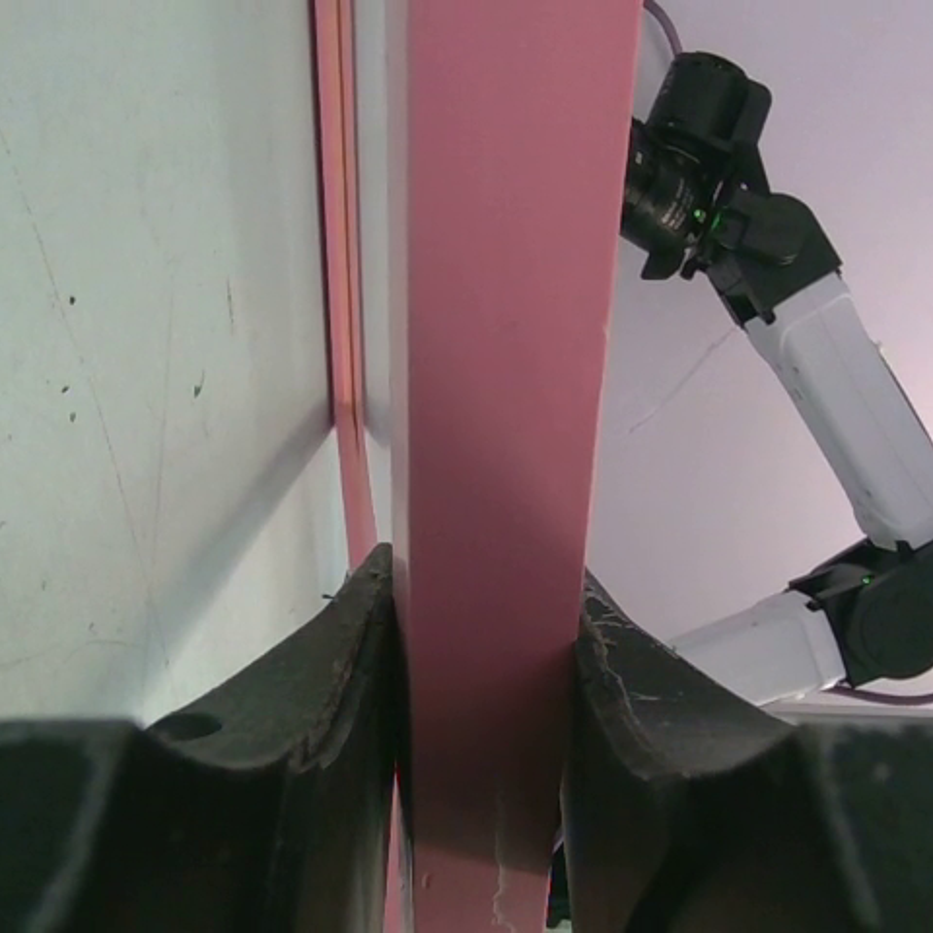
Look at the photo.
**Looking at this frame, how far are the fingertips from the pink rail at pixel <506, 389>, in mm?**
Straight-line range from the fingertips to the pink rail at pixel <506, 389>: 70mm.

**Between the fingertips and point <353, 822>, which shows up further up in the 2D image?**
In the 2D image, the fingertips appear further up.

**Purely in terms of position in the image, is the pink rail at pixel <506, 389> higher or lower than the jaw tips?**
In the image, the pink rail at pixel <506, 389> appears higher than the jaw tips.

